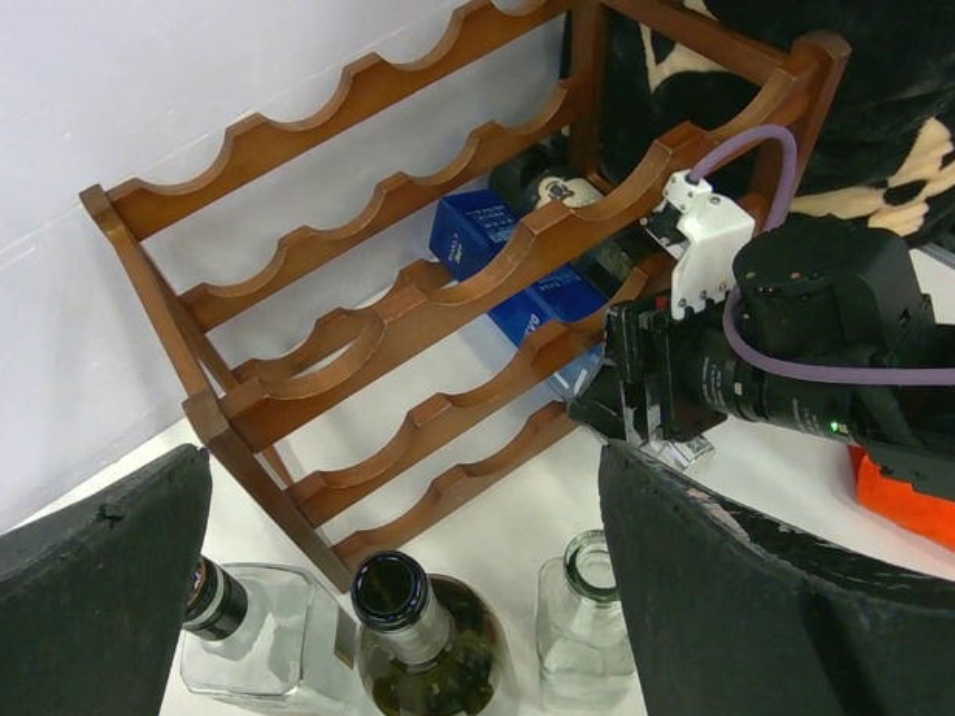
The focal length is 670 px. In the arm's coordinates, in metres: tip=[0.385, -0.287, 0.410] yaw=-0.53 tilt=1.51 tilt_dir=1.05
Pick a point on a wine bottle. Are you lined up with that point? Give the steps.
Wine bottle: pixel (434, 657)
Going straight down, the gripper lands at: (484, 667)
Offset right in the picture ≈ -0.019 m
Offset up in the picture ≈ -0.002 m
Picture right, in the arm's axes = (cos(yaw), sin(yaw)) = (cos(-0.53), sin(-0.53)) = (0.863, -0.506)
Picture up, in the arm's axes = (-sin(yaw), cos(yaw)) = (0.506, 0.863)
Move = offset right × picture right + offset up × picture up = -0.019 × (0.863, -0.506) + (-0.002) × (0.506, 0.863) = (-0.017, 0.008) m
Goal = tip + move = (0.385, -0.287) + (-0.017, 0.008) = (0.368, -0.279) m
Distance to move = √((-0.017)² + 0.008²) = 0.019 m
Lined up (within 0.02 m)? 0.019 < 0.02, so yes
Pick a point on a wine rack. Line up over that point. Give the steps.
Wine rack: pixel (275, 394)
Going straight down, the gripper lands at: (484, 667)
Offset right in the picture ≈ -0.089 m
Offset up in the picture ≈ 0.116 m
Picture right, in the arm's axes = (cos(yaw), sin(yaw)) = (cos(-0.53), sin(-0.53)) = (0.863, -0.506)
Picture up, in the arm's axes = (-sin(yaw), cos(yaw)) = (0.506, 0.863)
Move = offset right × picture right + offset up × picture up = -0.089 × (0.863, -0.506) + 0.116 × (0.506, 0.863) = (-0.018, 0.145) m
Goal = tip + move = (0.385, -0.287) + (-0.018, 0.145) = (0.367, -0.142) m
Distance to move = √((-0.018)² + 0.145²) = 0.146 m
Lined up before moving (within 0.02 m)? 0.146 ≥ 0.02, so no
